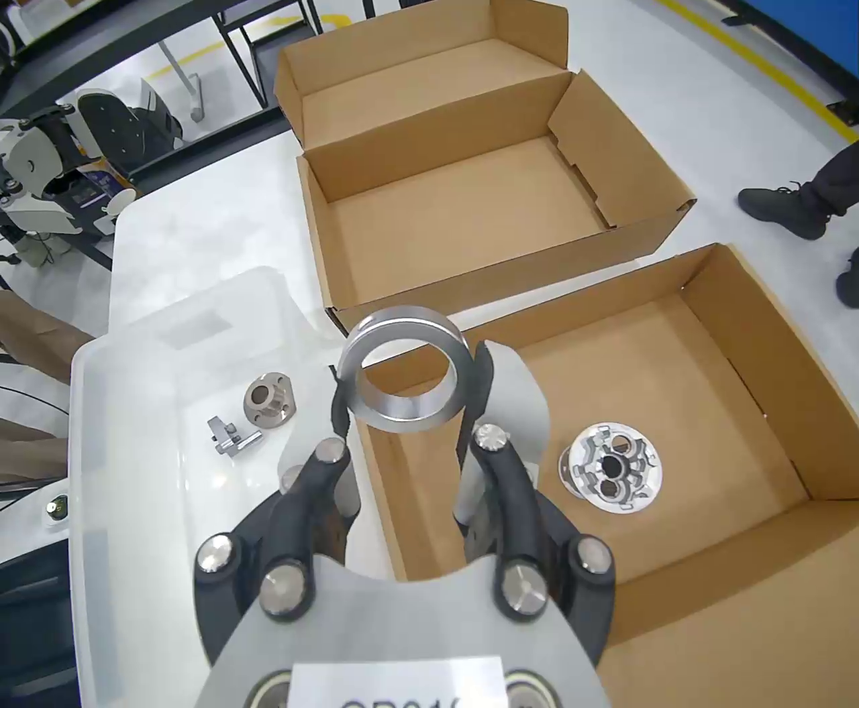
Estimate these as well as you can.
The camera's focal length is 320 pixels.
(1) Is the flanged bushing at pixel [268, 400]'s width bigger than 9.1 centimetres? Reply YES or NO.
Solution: NO
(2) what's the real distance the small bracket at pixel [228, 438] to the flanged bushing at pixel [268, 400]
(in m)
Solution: 0.049 metres
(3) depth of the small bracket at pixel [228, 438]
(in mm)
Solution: 294 millimetres
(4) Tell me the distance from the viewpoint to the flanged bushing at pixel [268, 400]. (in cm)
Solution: 30.1 centimetres
